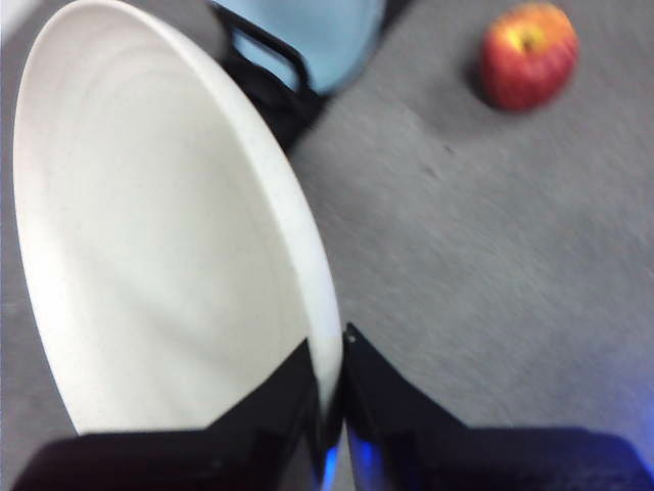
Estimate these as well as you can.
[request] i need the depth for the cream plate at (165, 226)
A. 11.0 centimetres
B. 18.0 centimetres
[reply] B
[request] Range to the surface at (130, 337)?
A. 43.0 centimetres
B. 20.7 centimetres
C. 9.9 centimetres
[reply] B
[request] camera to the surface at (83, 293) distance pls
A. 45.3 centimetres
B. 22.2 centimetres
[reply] B
